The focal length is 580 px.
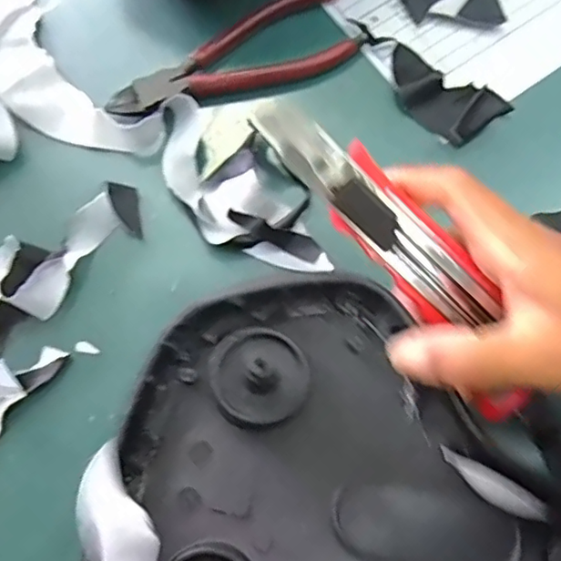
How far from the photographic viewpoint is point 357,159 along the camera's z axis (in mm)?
237

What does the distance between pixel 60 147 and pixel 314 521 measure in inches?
9.64

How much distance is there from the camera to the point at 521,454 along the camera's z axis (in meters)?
0.281

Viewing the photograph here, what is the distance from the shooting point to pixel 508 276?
0.221 meters

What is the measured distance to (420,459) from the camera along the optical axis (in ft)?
0.777

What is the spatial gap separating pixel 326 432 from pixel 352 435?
0.037 ft

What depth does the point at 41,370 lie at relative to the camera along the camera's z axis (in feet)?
0.963

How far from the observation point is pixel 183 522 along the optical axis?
233mm

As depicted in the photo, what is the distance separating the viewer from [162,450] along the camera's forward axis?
24.7cm

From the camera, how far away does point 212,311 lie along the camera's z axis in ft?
0.835

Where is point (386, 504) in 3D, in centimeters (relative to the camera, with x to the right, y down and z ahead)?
(4.3, 9.1, 23.2)

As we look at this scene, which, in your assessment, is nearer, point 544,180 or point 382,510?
point 382,510

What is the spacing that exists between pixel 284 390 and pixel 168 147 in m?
0.161

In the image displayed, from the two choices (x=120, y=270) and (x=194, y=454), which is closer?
(x=194, y=454)

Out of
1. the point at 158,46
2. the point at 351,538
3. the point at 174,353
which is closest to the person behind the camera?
the point at 351,538

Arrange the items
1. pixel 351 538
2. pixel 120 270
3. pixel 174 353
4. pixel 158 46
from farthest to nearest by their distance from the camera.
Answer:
pixel 158 46 > pixel 120 270 > pixel 174 353 > pixel 351 538

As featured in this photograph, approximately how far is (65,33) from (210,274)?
0.601 feet

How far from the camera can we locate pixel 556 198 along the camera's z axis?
38.4cm

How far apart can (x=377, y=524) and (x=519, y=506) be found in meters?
0.056

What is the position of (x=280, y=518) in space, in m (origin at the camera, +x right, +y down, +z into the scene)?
(0.000, 0.096, 0.230)

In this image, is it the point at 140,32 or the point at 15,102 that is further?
the point at 140,32

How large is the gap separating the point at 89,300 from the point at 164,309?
3.9 centimetres

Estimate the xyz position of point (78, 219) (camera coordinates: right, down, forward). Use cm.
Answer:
(-10.5, -3.1, 31.0)
